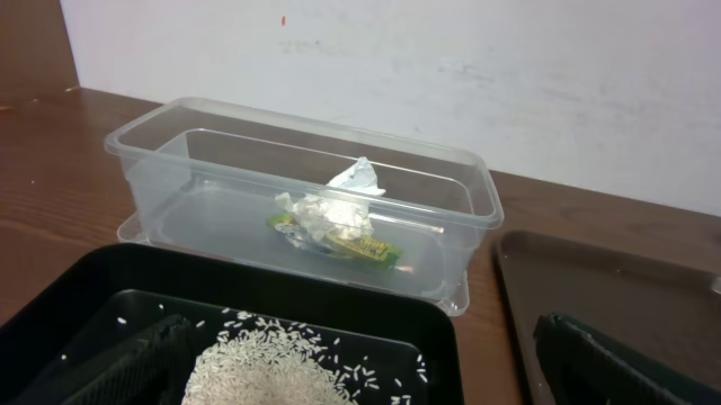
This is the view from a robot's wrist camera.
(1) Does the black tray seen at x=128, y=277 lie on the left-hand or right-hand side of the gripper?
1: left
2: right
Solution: 1
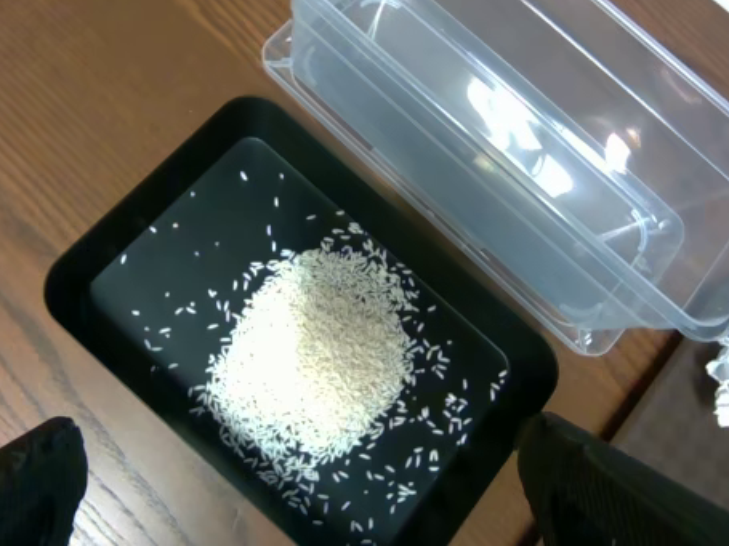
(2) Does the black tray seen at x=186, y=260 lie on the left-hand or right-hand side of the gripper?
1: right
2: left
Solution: 2
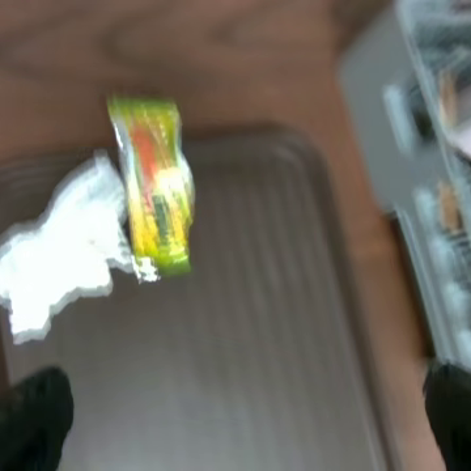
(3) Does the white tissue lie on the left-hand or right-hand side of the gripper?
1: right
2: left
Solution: 2
